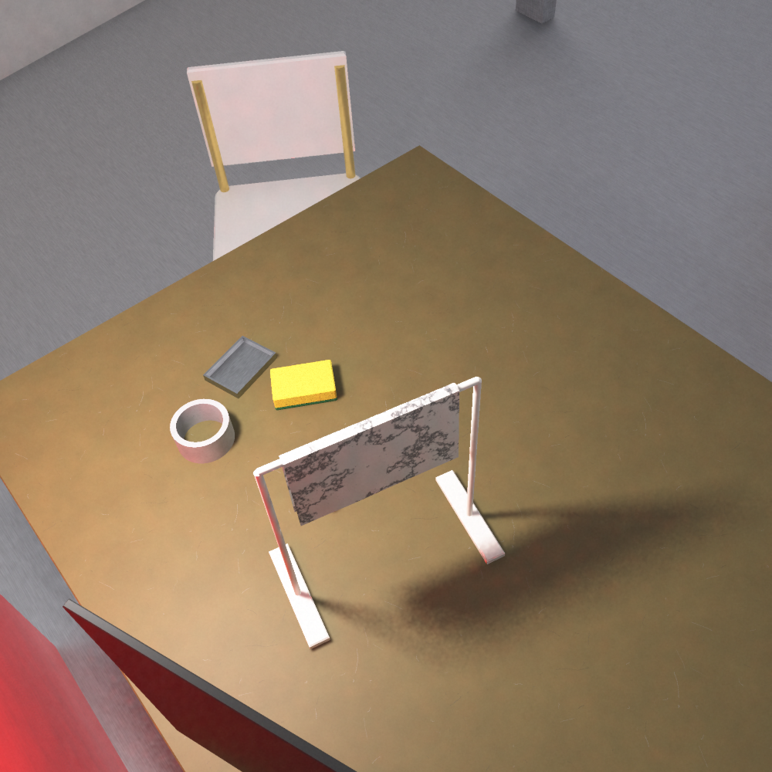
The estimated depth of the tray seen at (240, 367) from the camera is 4.7 feet.
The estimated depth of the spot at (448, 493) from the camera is 4.1 feet.
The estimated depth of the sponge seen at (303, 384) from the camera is 4.5 feet.
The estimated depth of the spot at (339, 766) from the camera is 1.9 feet.
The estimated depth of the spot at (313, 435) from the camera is 4.4 feet.
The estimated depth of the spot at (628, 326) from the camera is 4.7 feet.
